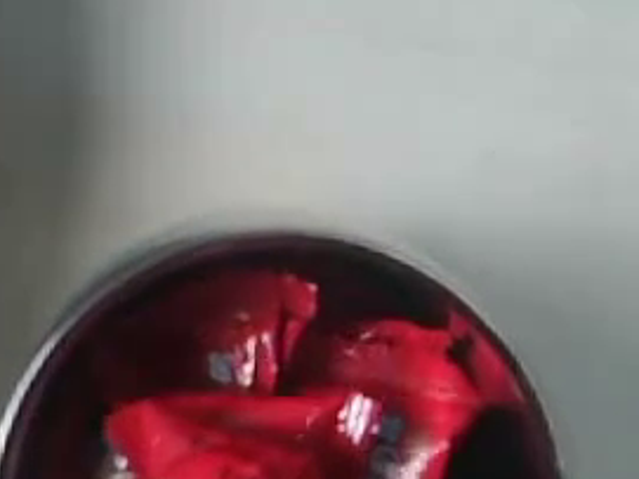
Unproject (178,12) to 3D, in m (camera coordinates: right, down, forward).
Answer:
(-0.025, -0.040, 0.206)

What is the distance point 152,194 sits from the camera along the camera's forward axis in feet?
0.67

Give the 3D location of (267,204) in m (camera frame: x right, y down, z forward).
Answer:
(-0.009, -0.006, 0.207)

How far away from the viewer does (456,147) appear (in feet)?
0.69

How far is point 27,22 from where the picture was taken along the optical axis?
20.4 centimetres

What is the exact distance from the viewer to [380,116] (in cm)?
20.8

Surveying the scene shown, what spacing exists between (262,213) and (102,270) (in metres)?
0.03

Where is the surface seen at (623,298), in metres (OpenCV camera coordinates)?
(0.055, 0.011, 0.211)

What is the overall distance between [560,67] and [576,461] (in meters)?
0.07

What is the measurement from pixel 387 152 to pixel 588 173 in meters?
0.04

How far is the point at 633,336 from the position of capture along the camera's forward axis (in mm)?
211

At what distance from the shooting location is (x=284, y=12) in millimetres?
208

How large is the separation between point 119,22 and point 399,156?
55 millimetres

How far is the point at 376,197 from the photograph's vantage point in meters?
0.21

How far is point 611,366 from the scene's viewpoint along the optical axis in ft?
0.69

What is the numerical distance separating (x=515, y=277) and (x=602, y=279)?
16 mm

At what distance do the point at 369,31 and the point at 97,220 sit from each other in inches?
2.30

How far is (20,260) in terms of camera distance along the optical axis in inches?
8.00
